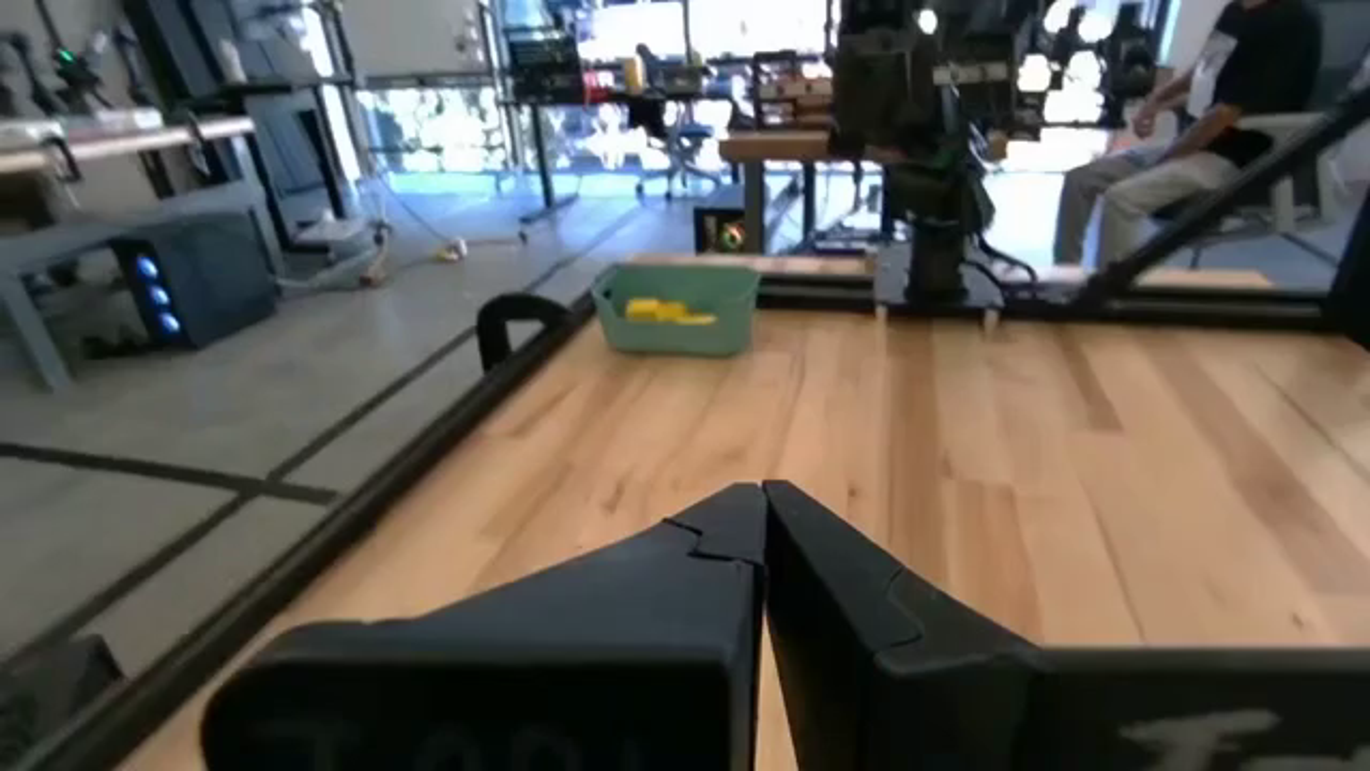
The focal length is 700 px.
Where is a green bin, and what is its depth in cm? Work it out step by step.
Position in the image: (720, 335)
Edges: (598, 311), (752, 311)
Size in pixels = 752 - 598 = 154 px
Real size ~ 14.8 cm
Depth = focal length * real size / size in pixels = 700 * 14.8 / 154 = 67.3 cm
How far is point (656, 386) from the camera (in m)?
0.61
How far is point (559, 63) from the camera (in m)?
4.30
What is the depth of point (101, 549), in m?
1.85
